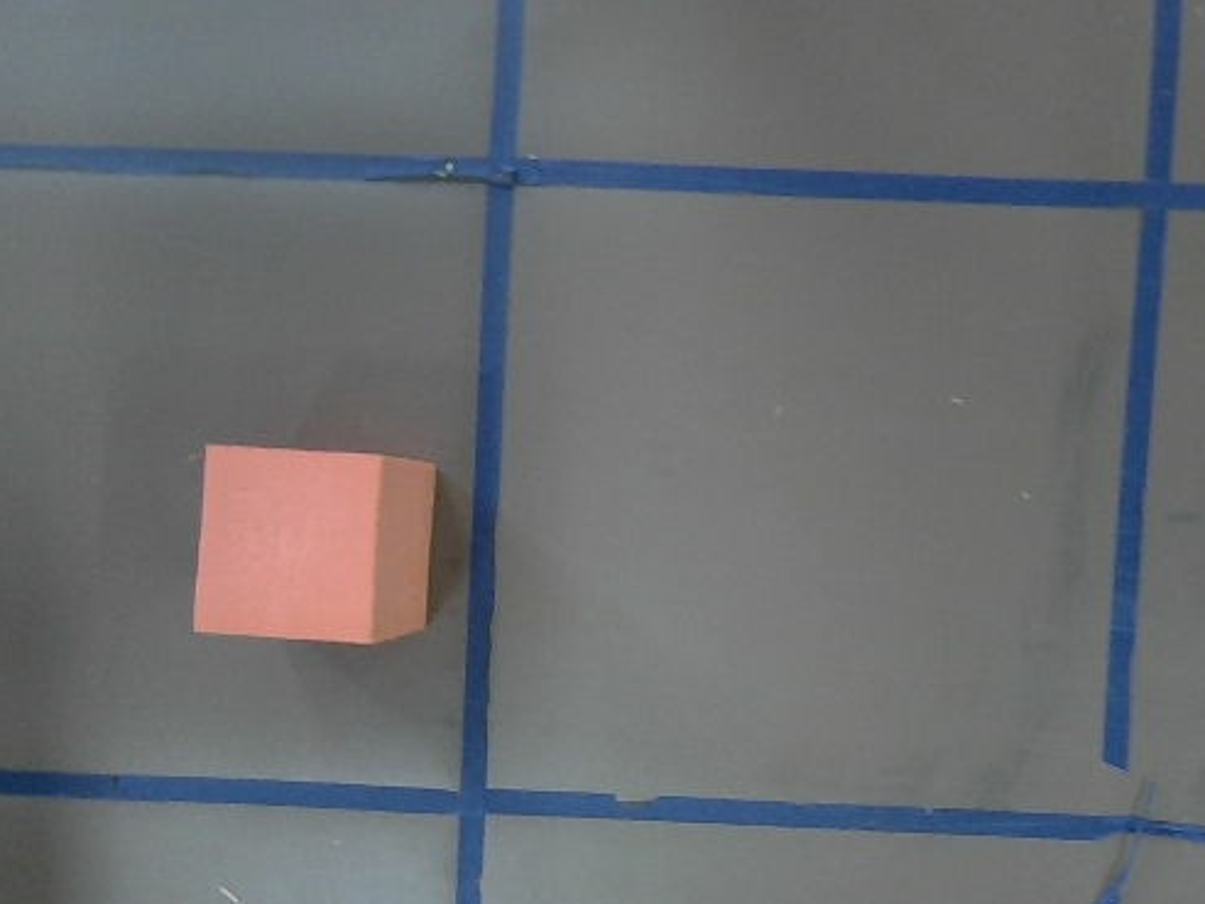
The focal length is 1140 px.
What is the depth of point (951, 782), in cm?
43.6
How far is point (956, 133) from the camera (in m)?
0.418
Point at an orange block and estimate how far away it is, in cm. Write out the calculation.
Location: (314, 537)
Edges: (201, 539), (430, 552)
Apparent size = sqrt((430 - 201)^2 + (552 - 539)^2) = 229 px
Real size ≈ 7.9 cm
Distance from the camera = focal length * real size / apparent size = 1140 * 7.9 / 229 = 39.3 cm
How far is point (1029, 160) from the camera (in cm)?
41.9
